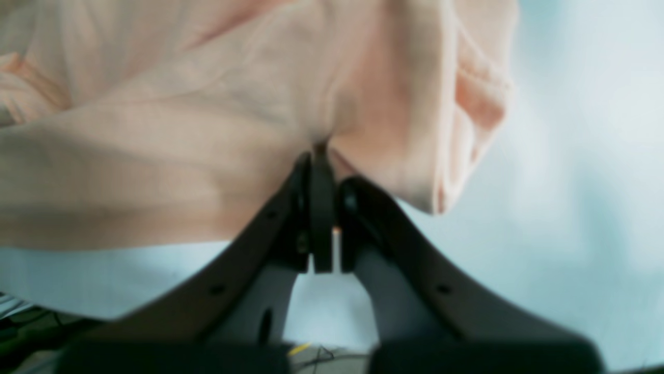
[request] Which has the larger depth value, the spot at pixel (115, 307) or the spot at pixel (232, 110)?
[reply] the spot at pixel (115, 307)
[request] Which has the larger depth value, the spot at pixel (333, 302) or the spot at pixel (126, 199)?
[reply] the spot at pixel (126, 199)
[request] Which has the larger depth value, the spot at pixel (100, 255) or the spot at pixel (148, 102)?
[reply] the spot at pixel (100, 255)
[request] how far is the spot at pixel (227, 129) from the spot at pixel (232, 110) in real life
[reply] 1.0 centimeters
